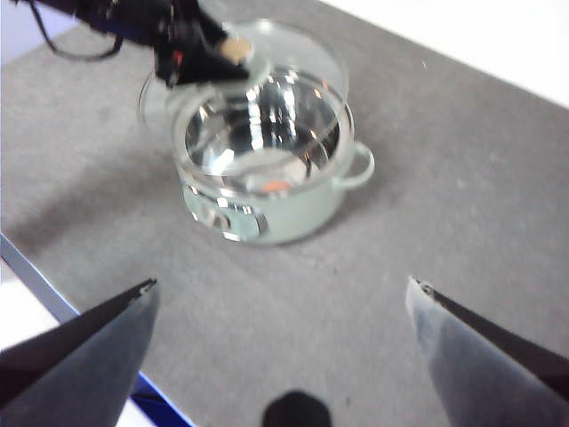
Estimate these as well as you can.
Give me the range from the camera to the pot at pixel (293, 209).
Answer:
~48.4 cm
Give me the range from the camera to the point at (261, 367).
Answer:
~48.6 cm
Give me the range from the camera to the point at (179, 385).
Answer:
~47.5 cm
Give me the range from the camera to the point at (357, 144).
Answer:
~51.5 cm
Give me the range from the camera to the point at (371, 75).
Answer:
~75.6 cm
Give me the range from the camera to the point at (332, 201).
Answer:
~52.4 cm
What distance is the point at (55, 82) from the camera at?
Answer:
~74.1 cm
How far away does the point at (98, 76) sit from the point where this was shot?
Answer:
~74.9 cm
